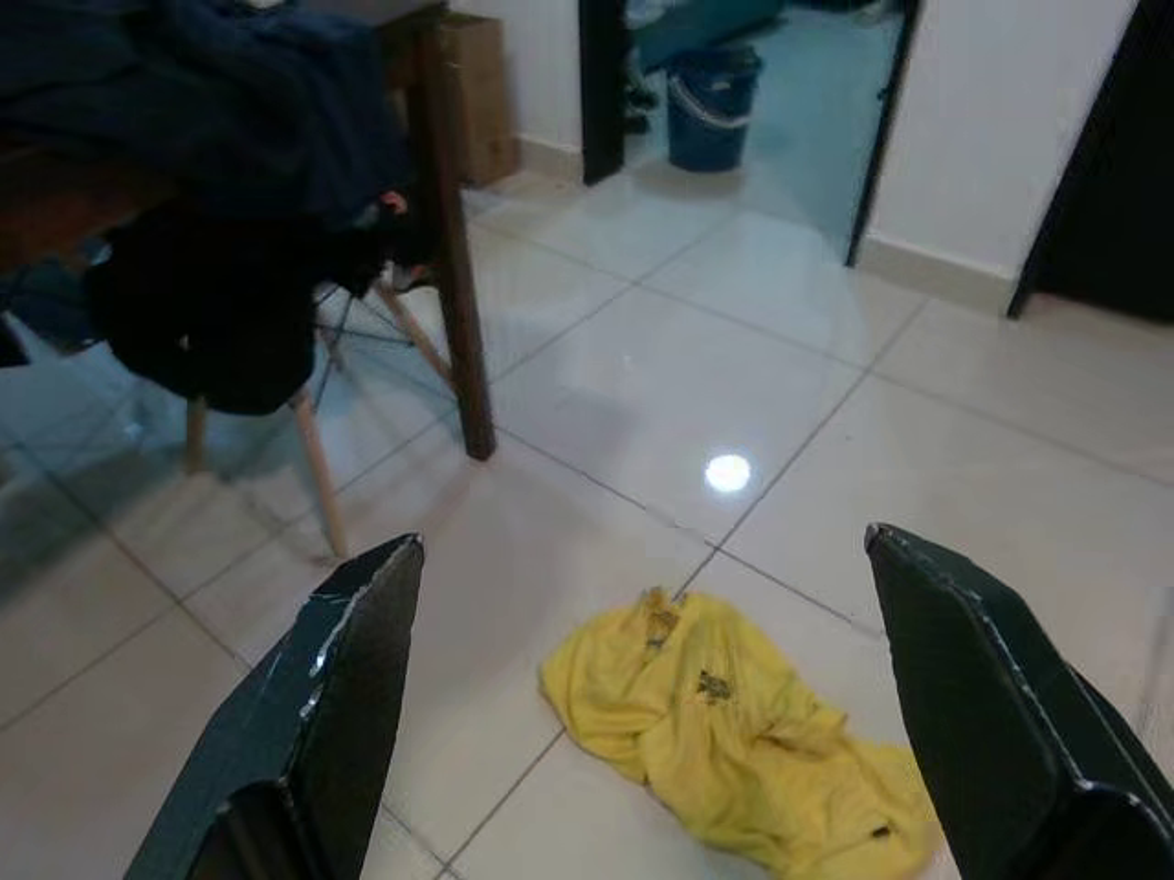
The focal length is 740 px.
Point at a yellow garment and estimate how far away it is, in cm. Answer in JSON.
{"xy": [674, 692], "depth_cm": 85.2}
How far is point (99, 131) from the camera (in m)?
0.488
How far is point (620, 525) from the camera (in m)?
1.064
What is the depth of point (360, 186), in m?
0.703
